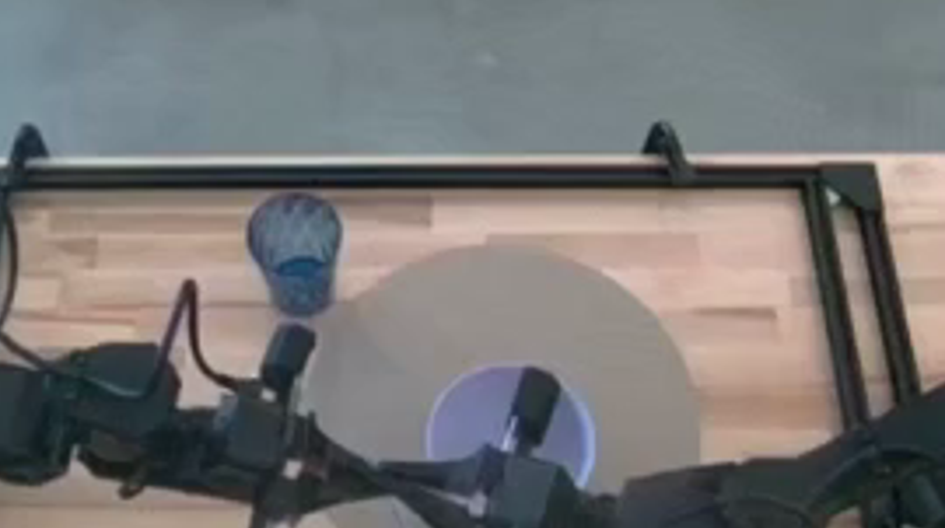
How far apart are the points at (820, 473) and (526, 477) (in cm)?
18.9
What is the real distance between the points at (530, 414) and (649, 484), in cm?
10.8
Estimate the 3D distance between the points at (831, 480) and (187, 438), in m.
0.408
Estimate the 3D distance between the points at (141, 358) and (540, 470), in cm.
24.8
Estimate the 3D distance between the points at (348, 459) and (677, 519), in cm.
23.2
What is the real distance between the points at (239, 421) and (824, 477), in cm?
36.1
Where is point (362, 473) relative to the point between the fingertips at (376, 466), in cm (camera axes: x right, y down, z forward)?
-1.0, 0.7, 1.9
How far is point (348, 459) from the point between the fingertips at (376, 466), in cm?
2.6
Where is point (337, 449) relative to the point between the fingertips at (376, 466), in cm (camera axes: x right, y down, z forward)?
-2.6, -1.0, 1.7
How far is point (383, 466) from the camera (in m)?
0.733
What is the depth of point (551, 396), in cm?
72.4
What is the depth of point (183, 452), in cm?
73.2
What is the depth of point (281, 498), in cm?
73.5
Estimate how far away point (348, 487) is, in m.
0.751
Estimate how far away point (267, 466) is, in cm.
68.6
